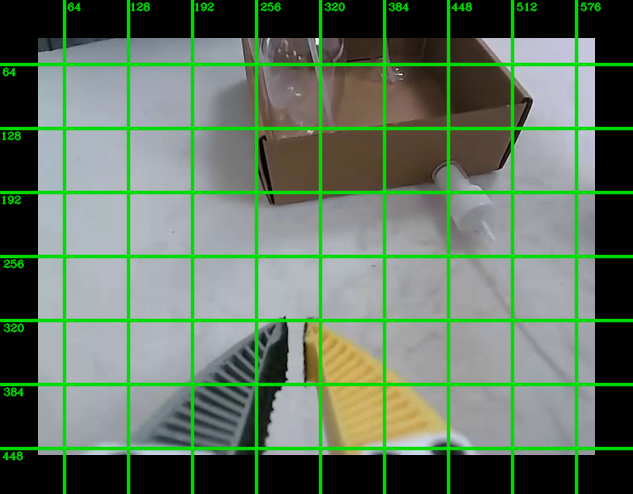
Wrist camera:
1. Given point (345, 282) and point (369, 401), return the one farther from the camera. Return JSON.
{"estimate": "point (345, 282)"}
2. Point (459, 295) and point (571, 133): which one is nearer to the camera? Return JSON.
{"estimate": "point (459, 295)"}
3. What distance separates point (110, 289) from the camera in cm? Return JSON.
{"estimate_cm": 22.5}
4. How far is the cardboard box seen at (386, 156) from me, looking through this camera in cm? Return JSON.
{"estimate_cm": 23.6}
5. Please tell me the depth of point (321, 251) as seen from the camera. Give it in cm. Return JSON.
{"estimate_cm": 23.0}
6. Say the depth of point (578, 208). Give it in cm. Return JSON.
{"estimate_cm": 23.3}
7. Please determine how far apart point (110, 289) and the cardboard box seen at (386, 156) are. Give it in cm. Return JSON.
{"estimate_cm": 17.8}
